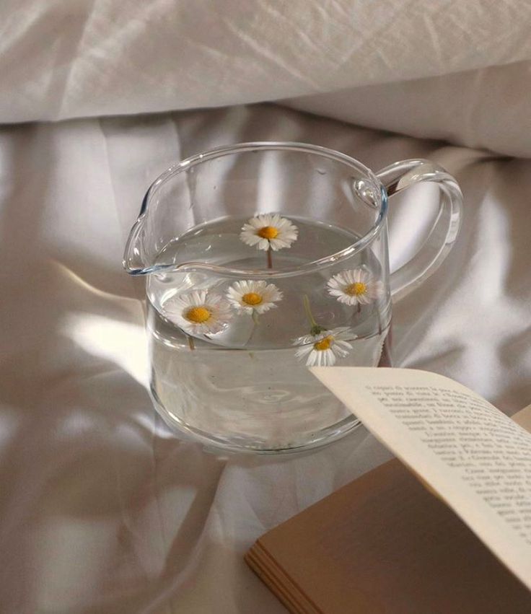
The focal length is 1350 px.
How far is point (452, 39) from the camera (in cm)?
59.8
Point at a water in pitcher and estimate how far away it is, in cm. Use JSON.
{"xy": [260, 346], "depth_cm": 47.4}
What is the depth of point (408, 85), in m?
0.638
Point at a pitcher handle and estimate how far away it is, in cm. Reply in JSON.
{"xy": [438, 229], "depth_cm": 53.5}
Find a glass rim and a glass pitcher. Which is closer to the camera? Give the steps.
Glass rim: at (269, 147), depth ≈ 53.0 cm
Glass pitcher: at (271, 286), depth ≈ 46.9 cm
Comparison: 46.9 < 53.0
Closer to the camera: glass pitcher
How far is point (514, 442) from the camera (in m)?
0.444
